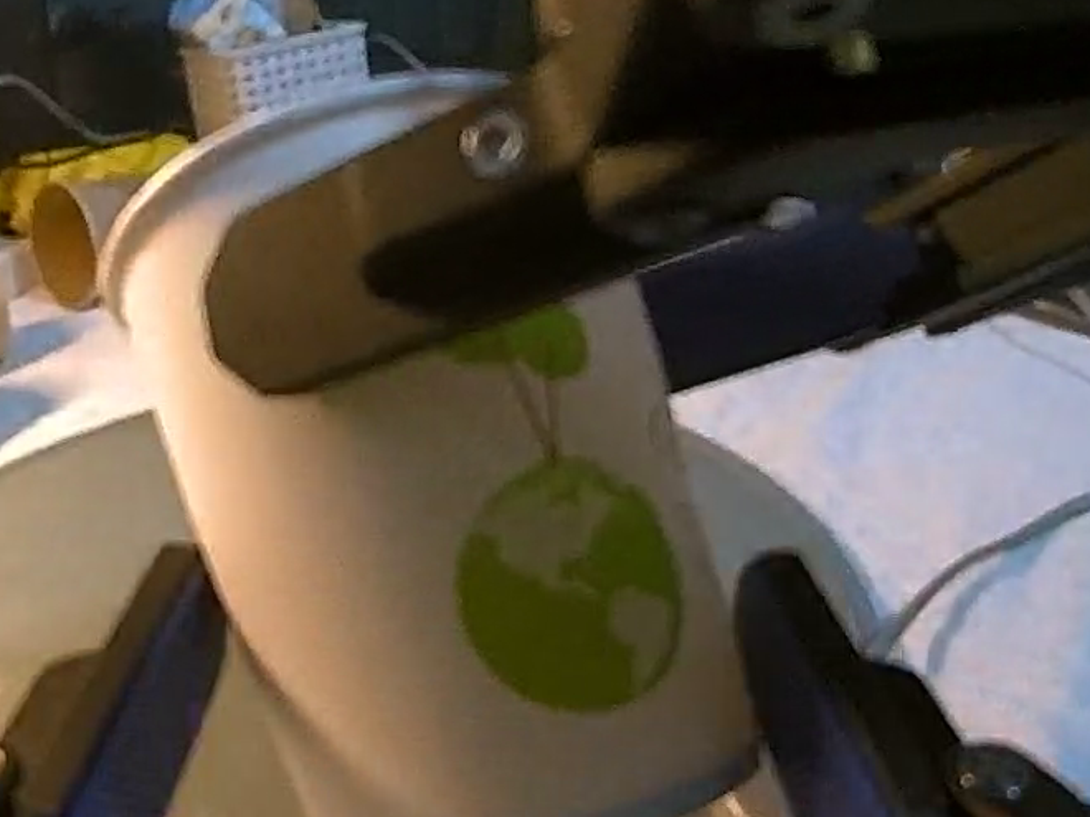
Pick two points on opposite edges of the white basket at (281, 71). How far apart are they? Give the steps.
Physical size: about 11.6 cm
Edge pixels: (189, 91), (367, 62)
Apparent size = sqrt((367 - 189)^2 + (91 - 62)^2) = 180 px
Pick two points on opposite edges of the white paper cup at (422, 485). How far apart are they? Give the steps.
Physical size: about 5.3 cm
Edge pixels: (212, 567), (666, 392)
Apparent size = sqrt((666 - 212)^2 + (567 - 392)^2) = 487 px
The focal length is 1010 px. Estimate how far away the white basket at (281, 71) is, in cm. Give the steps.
Distance from the camera = focal length * physical size / apparent size = 1010 * 11.6 / 180 = 65.1 cm
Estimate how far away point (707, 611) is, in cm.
10.1
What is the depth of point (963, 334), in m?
0.393
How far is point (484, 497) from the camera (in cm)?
9.5
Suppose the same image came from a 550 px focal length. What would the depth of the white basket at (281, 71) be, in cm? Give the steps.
Distance from the camera = focal length * physical size / apparent size = 550 * 11.6 / 180 = 35.4 cm
